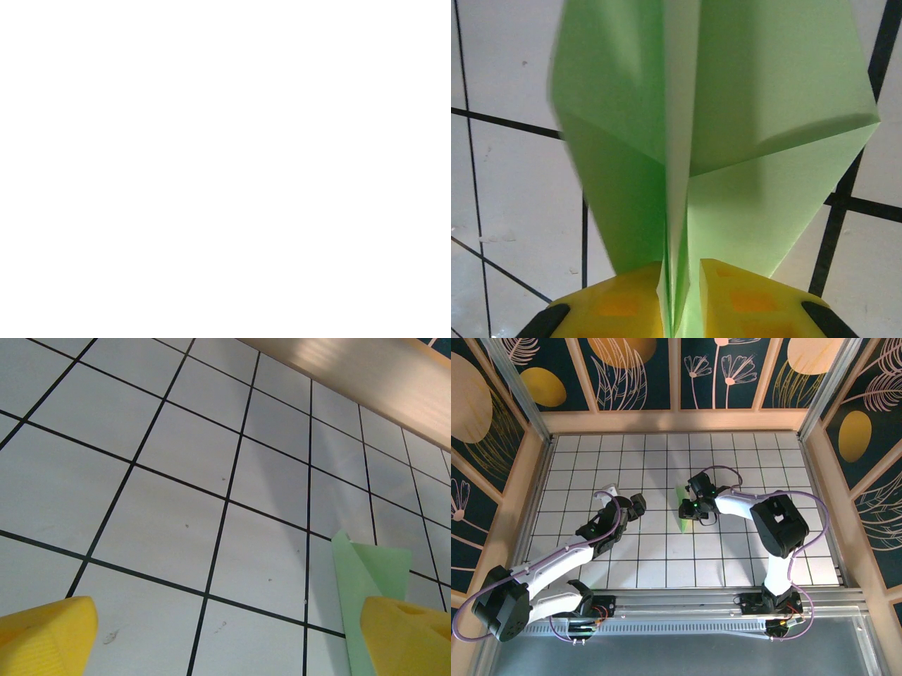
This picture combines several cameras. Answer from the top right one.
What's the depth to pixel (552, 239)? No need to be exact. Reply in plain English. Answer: It's 15 cm away.
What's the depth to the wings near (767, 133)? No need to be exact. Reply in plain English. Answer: It's 8 cm away.
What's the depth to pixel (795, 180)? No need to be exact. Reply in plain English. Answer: It's 8 cm away.
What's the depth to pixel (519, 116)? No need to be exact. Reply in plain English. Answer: It's 14 cm away.
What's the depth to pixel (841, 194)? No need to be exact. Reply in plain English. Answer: It's 8 cm away.
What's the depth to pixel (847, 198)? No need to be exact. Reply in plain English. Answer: It's 8 cm away.
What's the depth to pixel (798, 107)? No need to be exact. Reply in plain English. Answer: About 8 cm from the camera.
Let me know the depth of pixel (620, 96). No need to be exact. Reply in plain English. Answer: Depth: 11 cm.
